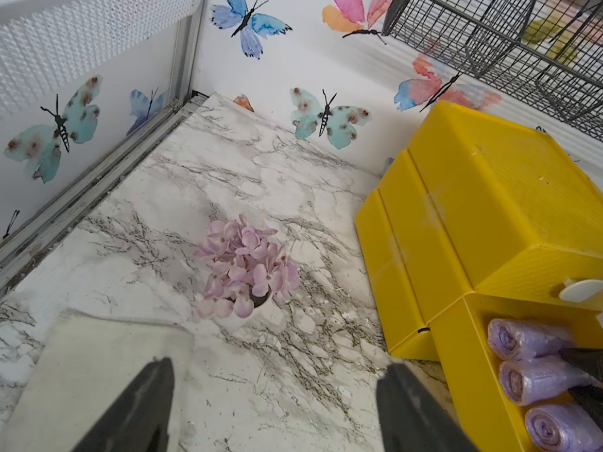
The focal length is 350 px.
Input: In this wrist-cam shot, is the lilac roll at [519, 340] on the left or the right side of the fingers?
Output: right
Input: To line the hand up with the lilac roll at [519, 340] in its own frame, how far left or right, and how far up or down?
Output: right 0.251 meters, down 0.206 meters
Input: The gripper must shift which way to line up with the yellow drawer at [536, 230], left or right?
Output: right
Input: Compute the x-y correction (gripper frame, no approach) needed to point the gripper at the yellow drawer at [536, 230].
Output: right 0.218 meters, down 0.076 meters
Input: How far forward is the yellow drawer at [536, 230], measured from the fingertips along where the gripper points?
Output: 0.175 meters
